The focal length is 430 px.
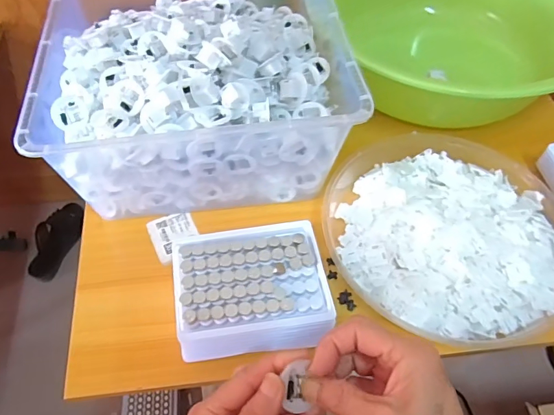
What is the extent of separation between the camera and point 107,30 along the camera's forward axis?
440 millimetres

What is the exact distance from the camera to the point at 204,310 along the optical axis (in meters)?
0.350

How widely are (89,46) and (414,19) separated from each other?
1.511 feet

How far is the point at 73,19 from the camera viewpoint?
516 millimetres

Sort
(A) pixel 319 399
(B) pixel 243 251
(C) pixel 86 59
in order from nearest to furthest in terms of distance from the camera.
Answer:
(A) pixel 319 399 → (B) pixel 243 251 → (C) pixel 86 59

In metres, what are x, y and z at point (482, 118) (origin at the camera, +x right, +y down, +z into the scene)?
(0.261, -0.113, 0.579)

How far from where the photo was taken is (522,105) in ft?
1.805

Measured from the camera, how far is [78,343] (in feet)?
1.266

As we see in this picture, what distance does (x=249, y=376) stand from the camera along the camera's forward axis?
0.268m

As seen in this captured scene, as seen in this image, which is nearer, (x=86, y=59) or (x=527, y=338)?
(x=527, y=338)

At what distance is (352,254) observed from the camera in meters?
0.443

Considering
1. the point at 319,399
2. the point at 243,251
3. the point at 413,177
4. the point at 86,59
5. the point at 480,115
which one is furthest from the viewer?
the point at 480,115

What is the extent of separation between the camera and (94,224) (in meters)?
0.465

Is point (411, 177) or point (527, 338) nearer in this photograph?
point (527, 338)

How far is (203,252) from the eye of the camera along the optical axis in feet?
1.255

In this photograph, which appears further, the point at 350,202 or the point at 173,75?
the point at 350,202

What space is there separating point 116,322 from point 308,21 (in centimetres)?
40.3

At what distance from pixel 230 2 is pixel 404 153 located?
274 mm

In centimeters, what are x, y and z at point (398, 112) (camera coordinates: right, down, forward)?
(17.4, -13.7, 64.6)

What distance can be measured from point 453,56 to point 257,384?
0.571m

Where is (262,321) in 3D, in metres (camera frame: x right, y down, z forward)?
(-0.013, 0.095, 0.357)

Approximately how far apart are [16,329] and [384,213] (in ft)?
2.794

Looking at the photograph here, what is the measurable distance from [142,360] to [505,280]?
337 millimetres
